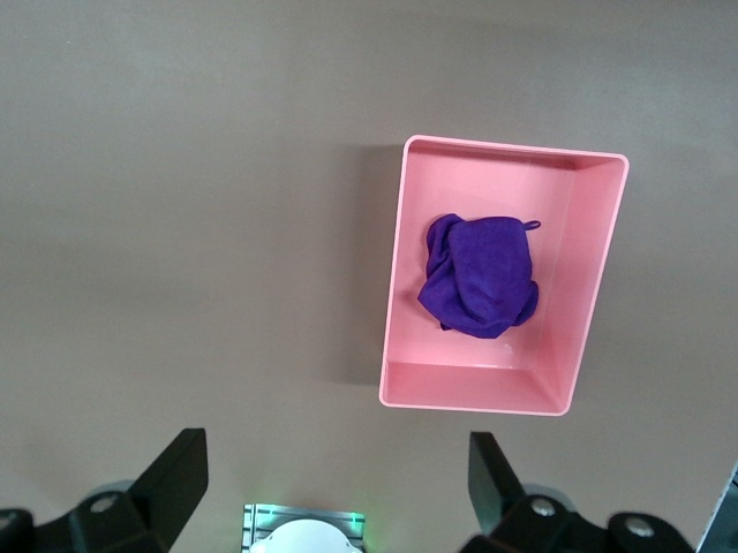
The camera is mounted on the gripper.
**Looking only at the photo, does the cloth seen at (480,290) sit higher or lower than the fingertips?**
Higher.

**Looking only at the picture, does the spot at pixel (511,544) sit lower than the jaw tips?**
Yes.

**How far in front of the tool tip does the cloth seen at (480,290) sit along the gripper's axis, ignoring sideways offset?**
Approx. 40.7 cm.

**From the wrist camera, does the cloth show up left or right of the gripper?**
Right.

